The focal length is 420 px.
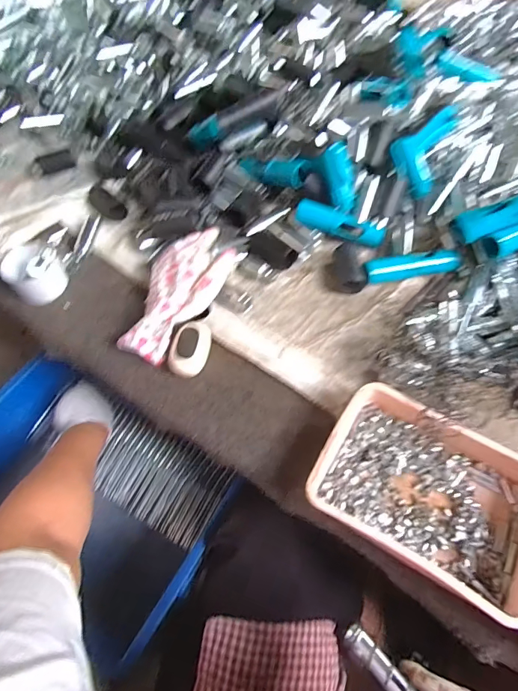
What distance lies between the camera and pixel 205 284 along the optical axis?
1.649 ft

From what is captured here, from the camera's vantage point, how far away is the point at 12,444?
0.69 meters

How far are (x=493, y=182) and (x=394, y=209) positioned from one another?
13.5 cm

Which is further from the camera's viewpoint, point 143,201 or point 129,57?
point 129,57

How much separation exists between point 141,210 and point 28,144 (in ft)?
0.93

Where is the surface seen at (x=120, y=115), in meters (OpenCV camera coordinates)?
(-0.252, -0.418, 0.764)

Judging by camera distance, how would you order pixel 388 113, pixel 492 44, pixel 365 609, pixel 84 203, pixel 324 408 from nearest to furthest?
pixel 324 408
pixel 388 113
pixel 84 203
pixel 365 609
pixel 492 44

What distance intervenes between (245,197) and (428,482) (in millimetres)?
448

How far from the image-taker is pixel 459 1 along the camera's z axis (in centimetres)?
88.8

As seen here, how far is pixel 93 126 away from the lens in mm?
732

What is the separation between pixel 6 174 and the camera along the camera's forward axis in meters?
0.72

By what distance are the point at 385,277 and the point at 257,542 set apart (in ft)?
1.18

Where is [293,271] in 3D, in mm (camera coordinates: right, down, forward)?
(47, -101, 577)

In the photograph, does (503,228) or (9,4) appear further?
(9,4)

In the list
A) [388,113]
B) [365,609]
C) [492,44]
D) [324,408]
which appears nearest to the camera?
[324,408]

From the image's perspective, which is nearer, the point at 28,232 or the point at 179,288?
the point at 179,288

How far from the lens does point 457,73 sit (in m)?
0.72

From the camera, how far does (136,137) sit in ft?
2.23

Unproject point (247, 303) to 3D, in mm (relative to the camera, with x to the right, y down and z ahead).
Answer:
(-15, -54, 533)

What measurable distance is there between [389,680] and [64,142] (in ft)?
2.92

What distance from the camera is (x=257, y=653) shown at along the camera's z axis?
1.510 feet

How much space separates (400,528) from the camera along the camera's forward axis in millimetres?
397

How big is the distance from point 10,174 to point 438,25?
35.58 inches
